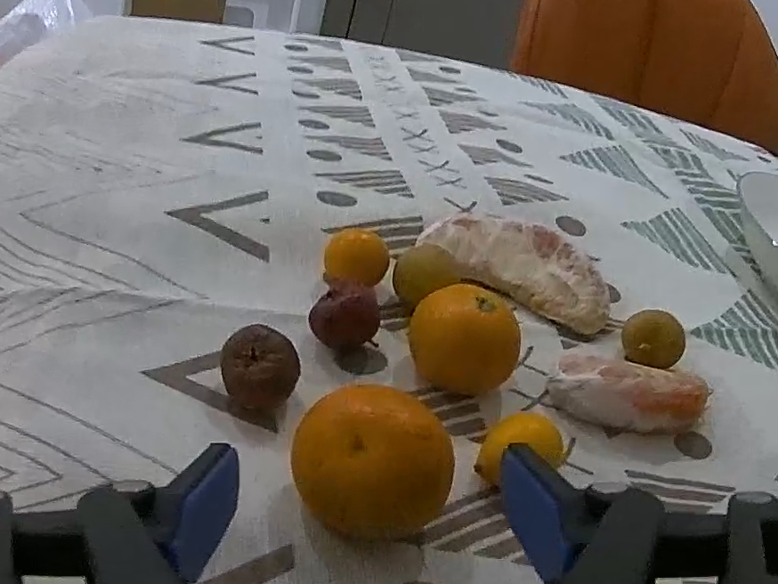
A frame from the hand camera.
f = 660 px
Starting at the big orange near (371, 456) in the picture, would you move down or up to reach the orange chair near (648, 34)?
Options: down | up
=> up
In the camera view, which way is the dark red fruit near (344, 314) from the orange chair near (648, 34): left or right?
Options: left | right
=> left
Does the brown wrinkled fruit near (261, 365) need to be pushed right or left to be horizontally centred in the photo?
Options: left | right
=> right
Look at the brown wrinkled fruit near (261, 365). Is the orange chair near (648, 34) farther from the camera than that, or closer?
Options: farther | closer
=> farther
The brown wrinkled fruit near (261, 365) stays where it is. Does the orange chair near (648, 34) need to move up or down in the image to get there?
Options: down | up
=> down
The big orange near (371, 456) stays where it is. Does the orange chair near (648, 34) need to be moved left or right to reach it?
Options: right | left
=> left
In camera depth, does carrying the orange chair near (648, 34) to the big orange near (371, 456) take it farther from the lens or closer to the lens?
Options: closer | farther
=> closer
